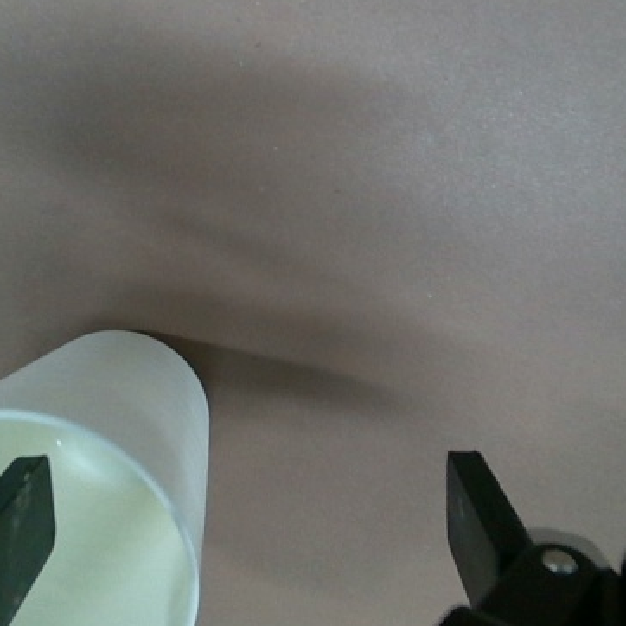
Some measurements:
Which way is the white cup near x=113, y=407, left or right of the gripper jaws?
left

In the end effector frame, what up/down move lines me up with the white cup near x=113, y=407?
up: 0.019 m

